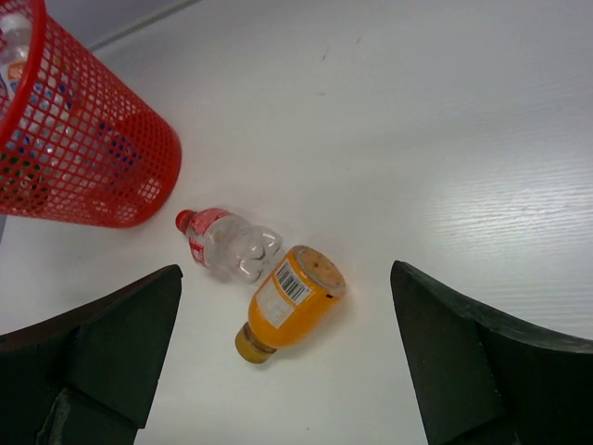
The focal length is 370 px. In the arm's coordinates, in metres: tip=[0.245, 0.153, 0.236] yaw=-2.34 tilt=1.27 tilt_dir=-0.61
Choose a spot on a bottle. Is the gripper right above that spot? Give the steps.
Bottle: at (306, 285)
Going straight down, the gripper lands at: (401, 320)
Error right in the picture ≈ -0.059 m
Error up in the picture ≈ 0.025 m
Picture right, in the arm's axes = (cos(yaw), sin(yaw)) = (cos(-2.34), sin(-2.34)) = (-0.696, -0.718)
Picture up, in the arm's axes = (-sin(yaw), cos(yaw)) = (0.718, -0.696)
Move = error right · picture right + error up · picture up = -0.059 · (-0.696, -0.718) + 0.025 · (0.718, -0.696) = (0.059, 0.025) m
New position = tip + move = (0.245, 0.153) + (0.059, 0.025) = (0.304, 0.178) m
Length of the move = √(0.059² + 0.025²) = 0.064 m
Lined up (within 0.02 m)? 0.064 ≥ 0.02, so no
